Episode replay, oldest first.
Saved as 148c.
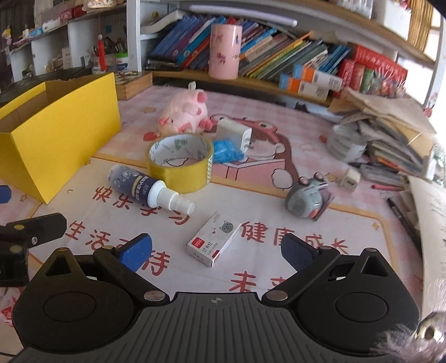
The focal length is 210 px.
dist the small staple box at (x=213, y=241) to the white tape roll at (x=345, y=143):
12.1 inches.
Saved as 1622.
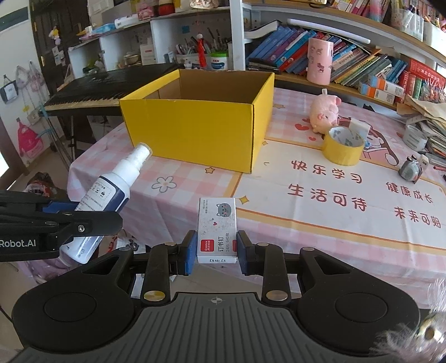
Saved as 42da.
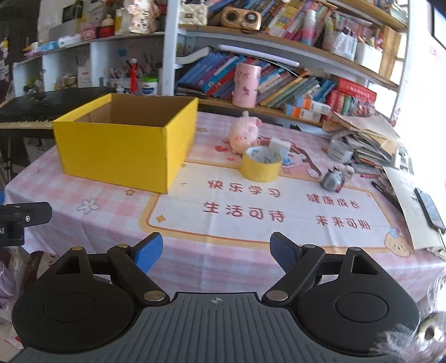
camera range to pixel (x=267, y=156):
17.6 inches.
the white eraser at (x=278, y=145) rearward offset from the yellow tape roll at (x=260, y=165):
3.6 inches.
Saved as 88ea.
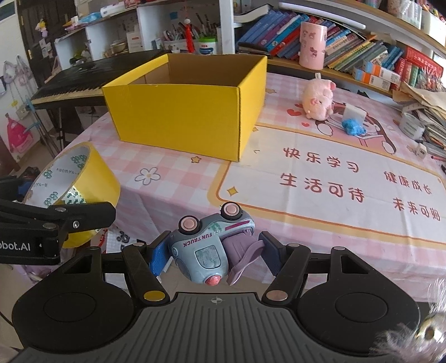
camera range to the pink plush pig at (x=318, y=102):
13.8 inches.
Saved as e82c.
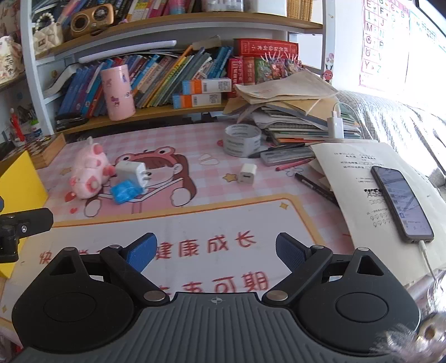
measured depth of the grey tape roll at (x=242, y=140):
15.7 inches.
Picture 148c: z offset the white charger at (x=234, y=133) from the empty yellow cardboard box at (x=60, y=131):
3.5 inches.
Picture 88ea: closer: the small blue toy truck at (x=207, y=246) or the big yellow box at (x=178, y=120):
The small blue toy truck.
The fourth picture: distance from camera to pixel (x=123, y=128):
13.2 inches.
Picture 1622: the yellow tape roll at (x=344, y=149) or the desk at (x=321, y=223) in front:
The desk.
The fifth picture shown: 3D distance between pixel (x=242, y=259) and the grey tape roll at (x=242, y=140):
9.4 inches.
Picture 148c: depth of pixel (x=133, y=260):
3.8 inches.
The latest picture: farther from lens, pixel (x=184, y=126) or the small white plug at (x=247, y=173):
Pixel (x=184, y=126).
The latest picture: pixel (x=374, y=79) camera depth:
30.7 inches.
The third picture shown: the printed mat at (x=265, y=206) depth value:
13.4 inches.
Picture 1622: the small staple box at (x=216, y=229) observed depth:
5.6 inches.
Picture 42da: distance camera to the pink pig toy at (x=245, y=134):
18.1 inches.
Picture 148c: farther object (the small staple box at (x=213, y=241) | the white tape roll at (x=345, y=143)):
The white tape roll.
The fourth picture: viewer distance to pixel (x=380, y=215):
8.8 inches.
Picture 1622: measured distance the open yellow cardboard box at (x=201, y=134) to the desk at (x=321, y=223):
8.3 inches.
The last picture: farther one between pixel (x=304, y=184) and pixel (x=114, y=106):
Pixel (x=114, y=106).
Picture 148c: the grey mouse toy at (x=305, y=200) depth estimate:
8.5 inches.
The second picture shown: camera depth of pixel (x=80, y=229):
4.2 inches.
